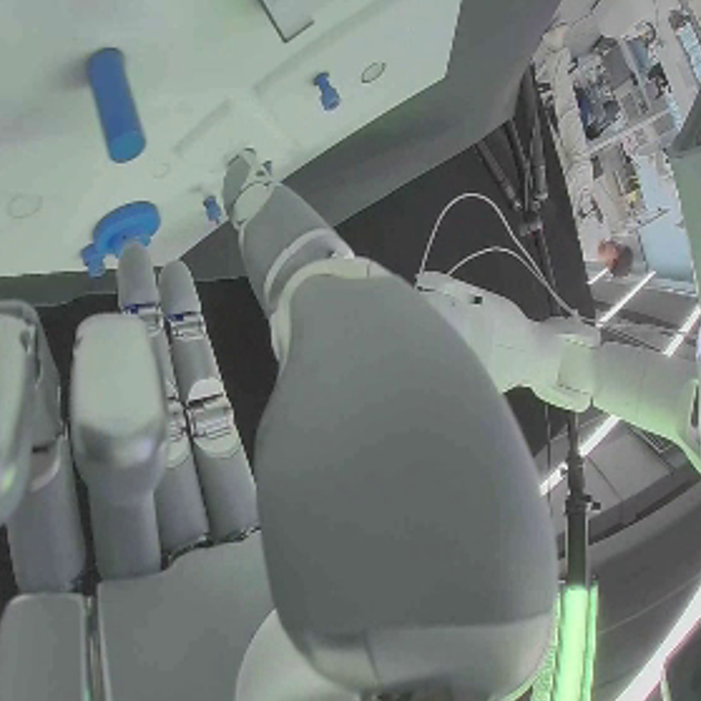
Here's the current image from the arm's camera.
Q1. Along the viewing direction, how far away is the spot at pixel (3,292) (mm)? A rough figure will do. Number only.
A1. 197

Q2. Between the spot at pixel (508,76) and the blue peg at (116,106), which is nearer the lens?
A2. blue peg at (116,106)

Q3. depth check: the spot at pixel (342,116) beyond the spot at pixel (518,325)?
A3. No

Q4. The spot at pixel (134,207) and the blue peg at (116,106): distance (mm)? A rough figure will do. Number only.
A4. 156

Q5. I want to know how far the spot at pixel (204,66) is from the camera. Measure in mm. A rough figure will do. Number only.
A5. 146

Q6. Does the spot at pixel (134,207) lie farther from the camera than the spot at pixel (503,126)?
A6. No

